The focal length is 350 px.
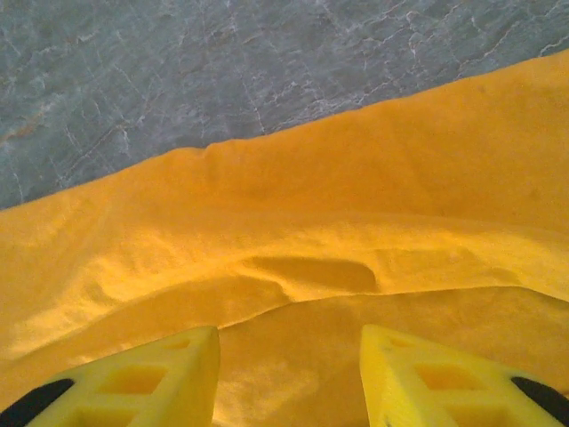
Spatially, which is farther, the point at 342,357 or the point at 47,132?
the point at 47,132

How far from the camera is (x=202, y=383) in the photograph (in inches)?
3.01

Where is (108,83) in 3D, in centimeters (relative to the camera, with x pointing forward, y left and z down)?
(20.1, 10.5, -7.4)

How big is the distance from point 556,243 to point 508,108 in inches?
2.29

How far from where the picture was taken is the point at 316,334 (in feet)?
0.50

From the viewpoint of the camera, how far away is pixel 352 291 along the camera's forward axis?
14.7 cm

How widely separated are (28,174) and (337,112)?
18.8 cm

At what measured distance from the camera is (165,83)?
19.0 centimetres

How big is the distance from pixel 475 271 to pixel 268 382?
0.10m

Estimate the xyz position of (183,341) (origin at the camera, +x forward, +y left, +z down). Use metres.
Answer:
(0.081, 0.024, 0.030)

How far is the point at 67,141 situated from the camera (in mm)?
204

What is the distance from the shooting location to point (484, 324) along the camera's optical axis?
0.452 ft

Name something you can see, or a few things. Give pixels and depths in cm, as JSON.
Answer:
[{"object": "cloth", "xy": [356, 222], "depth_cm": 13.4}]

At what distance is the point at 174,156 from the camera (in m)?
0.17

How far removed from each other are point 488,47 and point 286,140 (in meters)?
0.10

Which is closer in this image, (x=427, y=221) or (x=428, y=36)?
(x=427, y=221)

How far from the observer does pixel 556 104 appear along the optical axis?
0.14 m

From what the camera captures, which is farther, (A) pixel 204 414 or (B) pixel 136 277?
(B) pixel 136 277
